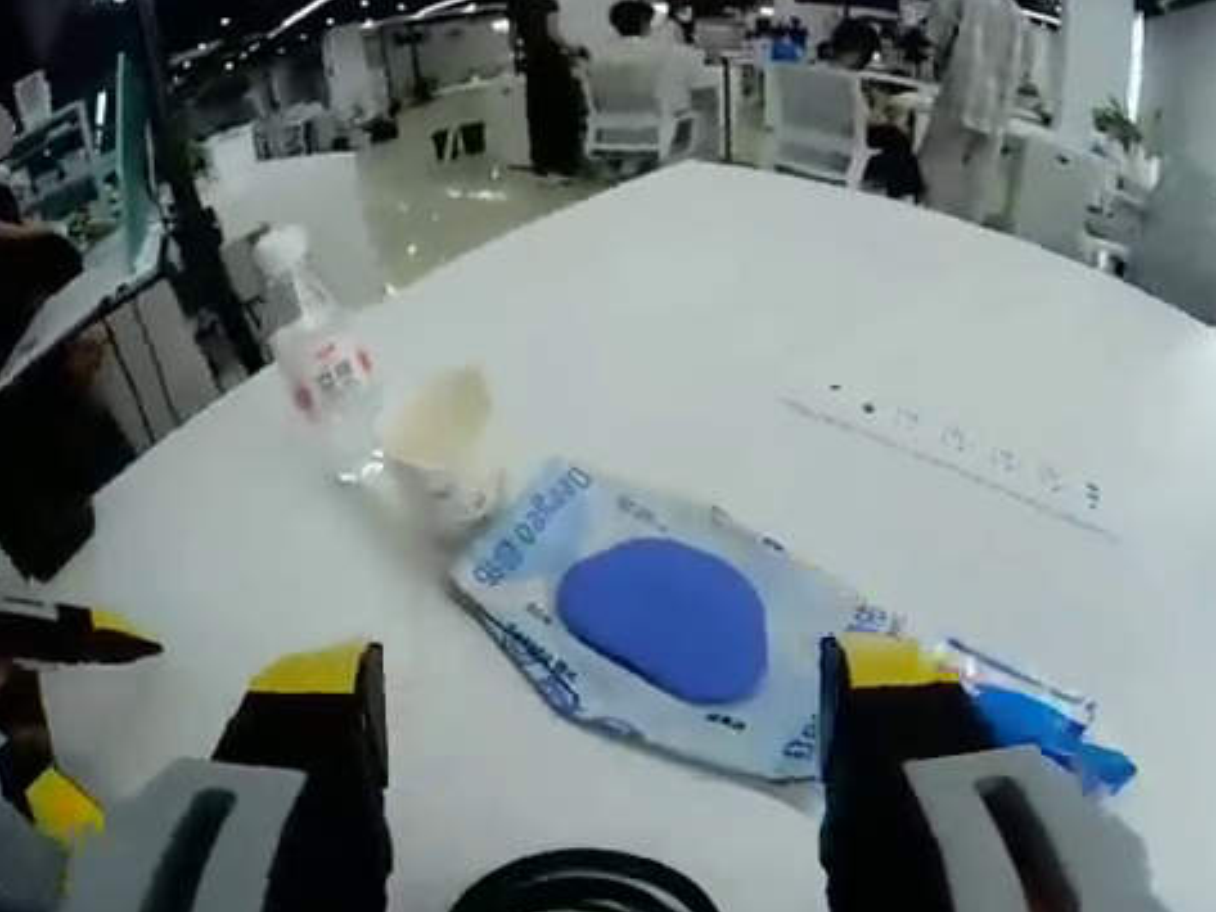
Prompt: Sweeping a sheet leftward across the whole view, which ends up covered first: the blue disc or the cup?
Response: The blue disc.

Prompt: Which direction, right or left as seen in the image, should the blue disc be nudged to get it closer to the cup?
Response: Left.

Prompt: If a waterline drawn on the image rose steadily from its bottom edge, which of the blue disc or the cup would it reach first?
Response: The blue disc.

